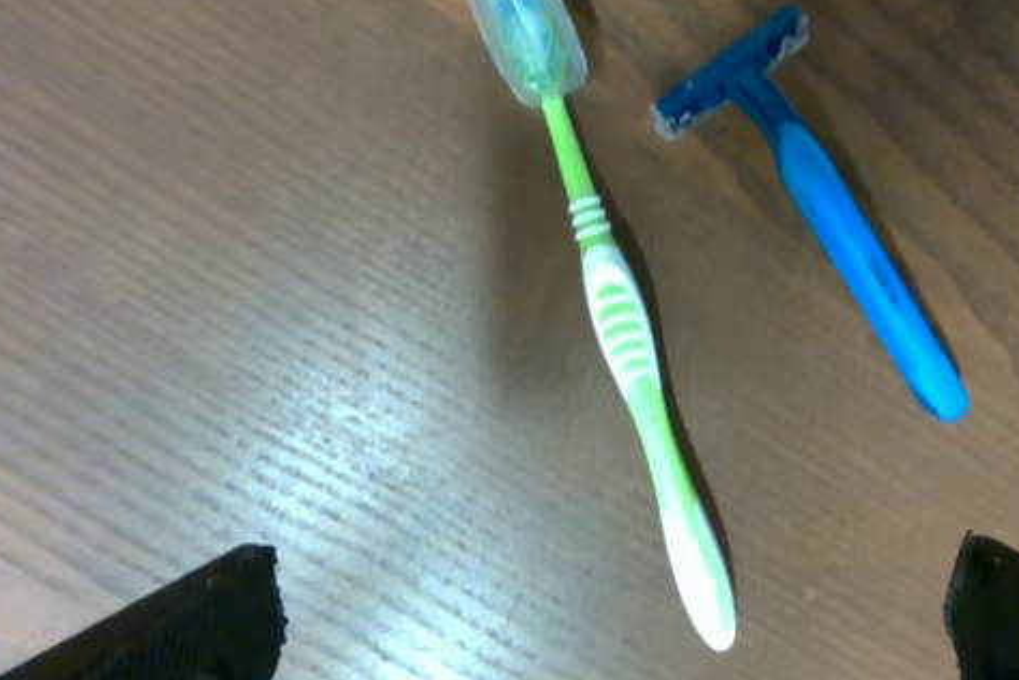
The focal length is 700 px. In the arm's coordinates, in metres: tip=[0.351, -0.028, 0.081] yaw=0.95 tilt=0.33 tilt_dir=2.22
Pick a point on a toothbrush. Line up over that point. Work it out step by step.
Toothbrush: pixel (525, 26)
Where the gripper would land: (562, 407)
Error right in the image ≈ -0.009 m
Error up in the image ≈ 0.092 m
Image right, in the arm's axes = (cos(yaw), sin(yaw)) = (cos(0.95), sin(0.95)) = (0.582, 0.813)
Image up, in the arm's axes = (-sin(yaw), cos(yaw)) = (-0.813, 0.582)
Move = error right · image right + error up · image up = -0.009 · (0.582, 0.813) + 0.092 · (-0.813, 0.582) = (-0.080, 0.046) m
Target = tip + move = (0.351, -0.028) + (-0.080, 0.046) = (0.271, 0.018) m
Distance to move = √((-0.080)² + 0.046²) = 0.092 m
Lined up already (within 0.02 m)? 0.092 ≥ 0.02, so no
